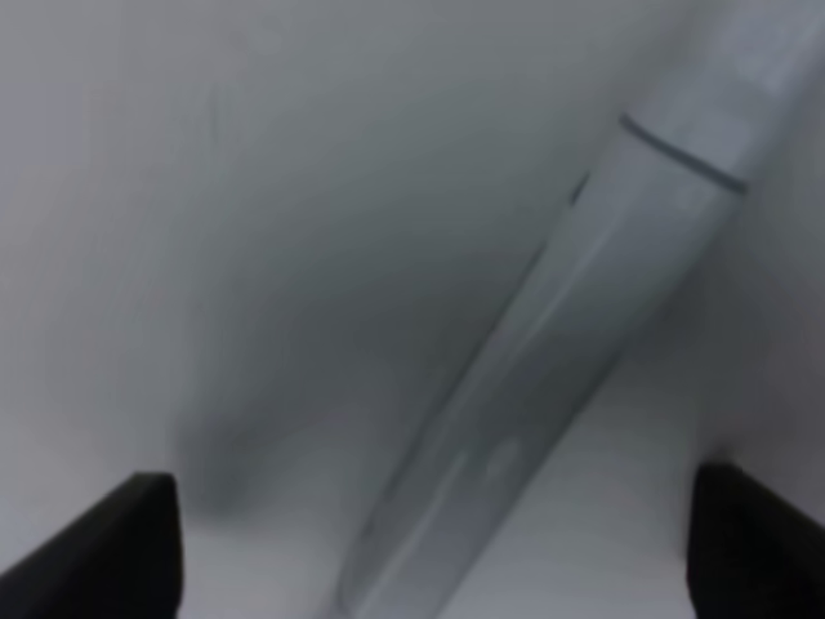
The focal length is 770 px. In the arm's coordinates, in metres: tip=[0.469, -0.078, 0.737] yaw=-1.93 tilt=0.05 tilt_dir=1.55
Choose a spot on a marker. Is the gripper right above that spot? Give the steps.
Marker: at (566, 350)
Spot straight below the gripper: (440, 475)
Offset right in the image ≈ 0.019 m
Offset up in the image ≈ 0.023 m
Image right, in the arm's axes = (cos(yaw), sin(yaw)) = (cos(-1.93), sin(-1.93)) = (-0.352, -0.936)
Image up, in the arm's axes = (-sin(yaw), cos(yaw)) = (0.936, -0.352)
Move = offset right × image right + offset up × image up = 0.019 × (-0.352, -0.936) + 0.023 × (0.936, -0.352) = (0.015, -0.026) m
Target = tip + move = (0.469, -0.078) + (0.015, -0.026) = (0.484, -0.104) m
Distance to move = √(0.015² + (-0.026)²) = 0.030 m
Lined up (within 0.02 m)? 0.030 ≥ 0.02, so no
